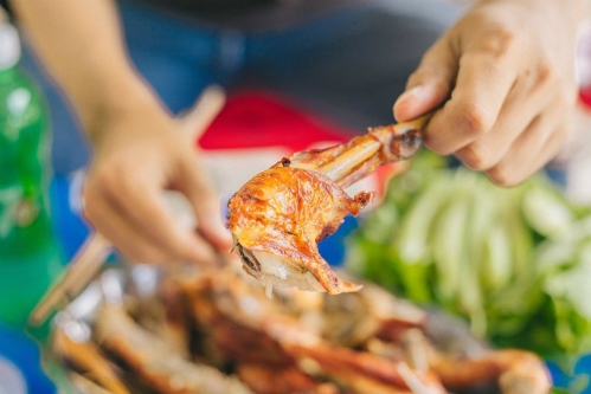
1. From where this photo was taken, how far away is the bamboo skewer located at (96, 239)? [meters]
I'd estimate 1.054 m.
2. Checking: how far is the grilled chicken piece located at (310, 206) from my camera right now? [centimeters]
Depth: 61.7 cm.
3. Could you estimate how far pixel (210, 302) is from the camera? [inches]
Estimated at 37.5 in.
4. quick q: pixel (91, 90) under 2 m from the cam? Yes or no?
yes
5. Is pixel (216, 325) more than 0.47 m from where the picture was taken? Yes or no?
yes
